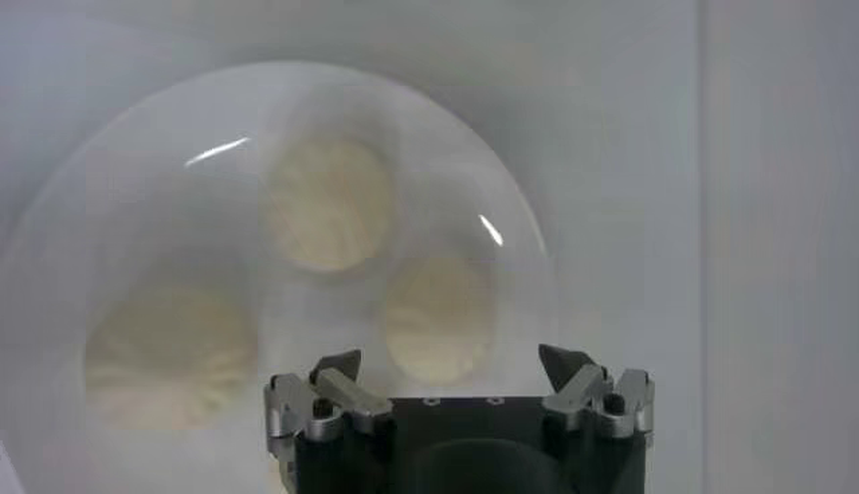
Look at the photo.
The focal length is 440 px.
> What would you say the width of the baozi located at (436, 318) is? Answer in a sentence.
The baozi located at (436, 318) is approximately 7.6 cm in width.
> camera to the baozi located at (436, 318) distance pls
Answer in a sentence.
The range from the camera to the baozi located at (436, 318) is 30.0 cm.
